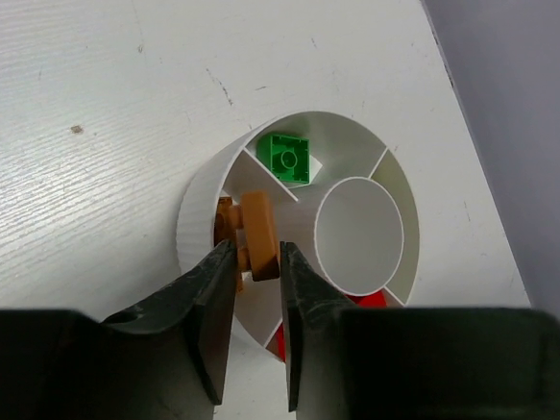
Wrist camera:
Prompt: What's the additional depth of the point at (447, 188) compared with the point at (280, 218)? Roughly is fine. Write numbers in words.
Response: twenty-one centimetres

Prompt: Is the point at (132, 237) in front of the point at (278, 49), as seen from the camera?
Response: yes

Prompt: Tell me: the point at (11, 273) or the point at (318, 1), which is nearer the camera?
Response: the point at (11, 273)

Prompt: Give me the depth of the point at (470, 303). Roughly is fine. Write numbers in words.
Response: forty-three centimetres

